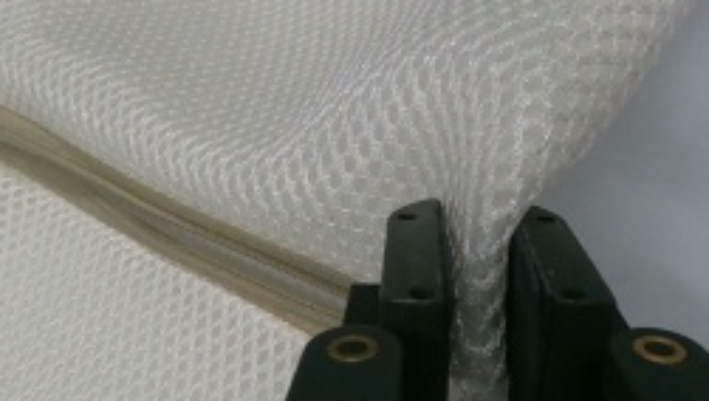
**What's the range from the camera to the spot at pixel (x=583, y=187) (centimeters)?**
14.0 cm

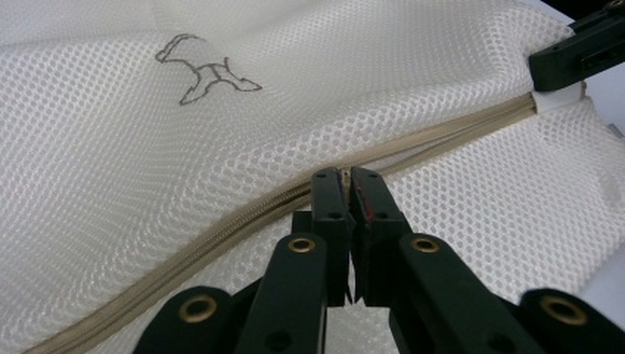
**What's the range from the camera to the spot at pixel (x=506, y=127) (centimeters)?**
17.9 cm

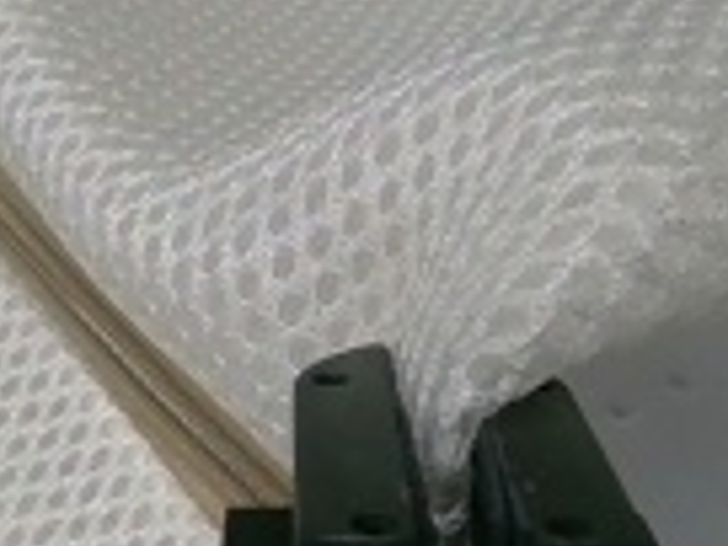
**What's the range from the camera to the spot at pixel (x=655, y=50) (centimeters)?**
10.9 cm

